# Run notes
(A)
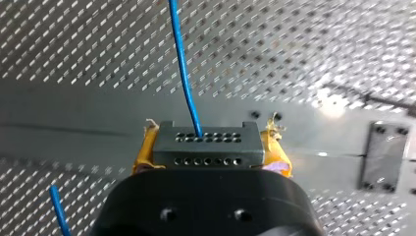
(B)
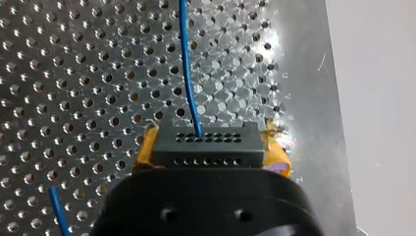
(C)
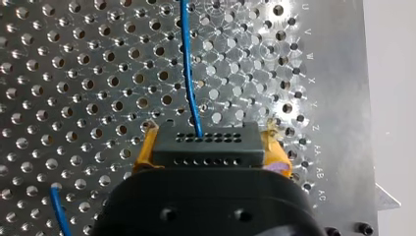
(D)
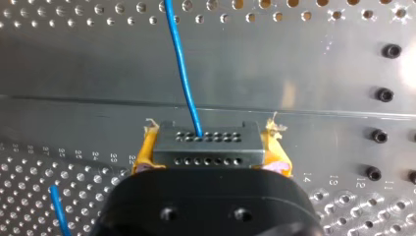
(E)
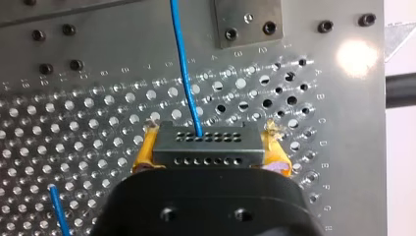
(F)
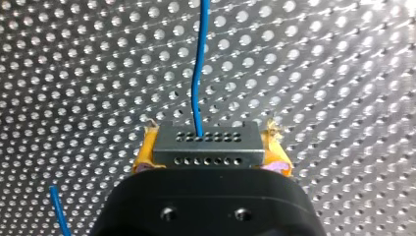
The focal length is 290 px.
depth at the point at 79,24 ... 297 mm
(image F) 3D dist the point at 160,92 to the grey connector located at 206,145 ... 200 mm
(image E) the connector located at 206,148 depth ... 110 mm
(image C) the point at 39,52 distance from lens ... 233 mm
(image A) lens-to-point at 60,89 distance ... 417 mm
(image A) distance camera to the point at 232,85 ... 403 mm
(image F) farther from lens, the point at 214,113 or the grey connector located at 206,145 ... The point at 214,113
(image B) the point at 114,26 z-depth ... 267 mm
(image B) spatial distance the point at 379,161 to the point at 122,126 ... 257 mm
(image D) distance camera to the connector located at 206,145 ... 110 mm
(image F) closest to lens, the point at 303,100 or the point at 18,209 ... The point at 303,100
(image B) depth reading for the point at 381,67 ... 296 mm
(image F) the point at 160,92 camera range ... 305 mm
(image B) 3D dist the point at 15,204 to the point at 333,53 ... 327 mm
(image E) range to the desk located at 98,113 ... 274 mm
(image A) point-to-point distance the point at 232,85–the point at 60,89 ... 242 mm
